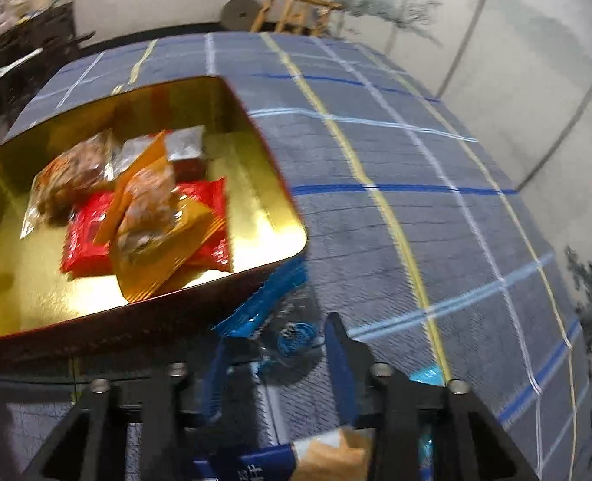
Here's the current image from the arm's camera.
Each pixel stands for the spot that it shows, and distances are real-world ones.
[INFO] the point at (282, 186) / the point at (489, 208) distance: 25.3 centimeters
[INFO] Euclidean distance the point at (356, 384) to the point at (287, 51): 46.3 centimeters
[INFO] distance camera to the point at (364, 156): 23.1 centimeters
[INFO] measured depth of the point at (67, 327): 7.4 centimeters
